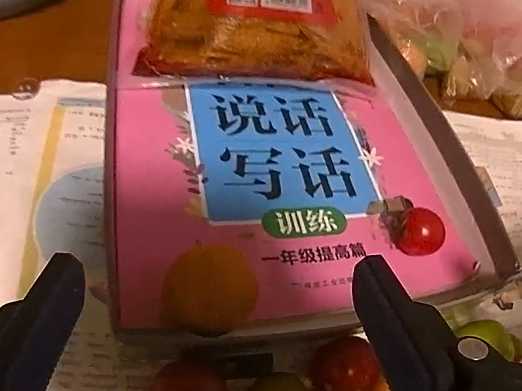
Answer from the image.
If the cherry tomato at (420, 230) were spun around to face directly away from the pink book, which side of the picture would it be facing, left or right?
Right

To approach the cherry tomato at (420, 230) from the side away from the pink book, do I come in from the left or right, in the camera view?
Right

Cropping slivers off the image's lower edge, which object is lost sooner, the cherry tomato at (420, 230) or the pink book?
The cherry tomato

Towing the pink book and the small orange fruit at (208, 292) away from the lens together, is the pink book the trailing one?
No

If the camera focused exactly on the pink book, would the small orange fruit at (208, 292) be blurred because it lies in front of the focus or behind the focus?
In front of the focus

